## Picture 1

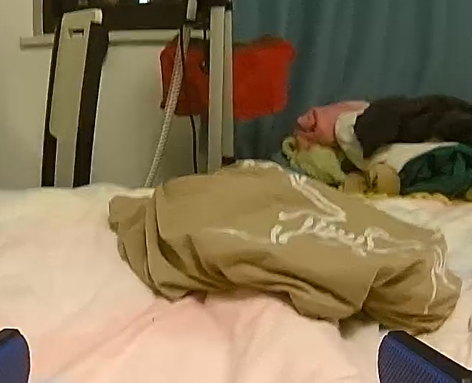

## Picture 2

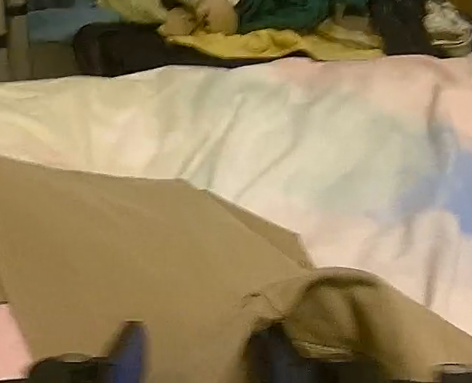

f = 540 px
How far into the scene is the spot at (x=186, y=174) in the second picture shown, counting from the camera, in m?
~0.345 metres.
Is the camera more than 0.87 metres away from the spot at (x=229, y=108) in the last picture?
Nope.
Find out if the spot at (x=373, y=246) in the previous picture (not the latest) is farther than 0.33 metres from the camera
Yep.
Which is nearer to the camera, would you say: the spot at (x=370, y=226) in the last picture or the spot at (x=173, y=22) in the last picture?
The spot at (x=370, y=226) in the last picture.
